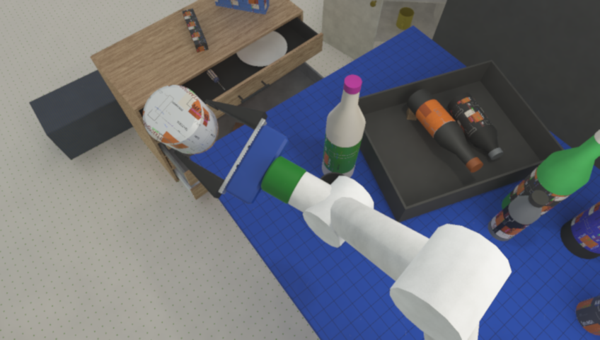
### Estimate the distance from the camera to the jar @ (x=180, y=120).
Its depth is about 563 millimetres.

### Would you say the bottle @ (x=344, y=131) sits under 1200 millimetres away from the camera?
yep

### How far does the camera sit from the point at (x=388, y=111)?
Estimated at 1019 millimetres.

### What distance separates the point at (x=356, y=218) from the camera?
Close to 484 millimetres.

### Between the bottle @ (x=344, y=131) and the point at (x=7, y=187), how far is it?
They're about 1717 millimetres apart.

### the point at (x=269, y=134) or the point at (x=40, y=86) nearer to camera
The point at (x=269, y=134) is closer.

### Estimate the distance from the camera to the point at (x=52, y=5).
Looks like 2345 millimetres.

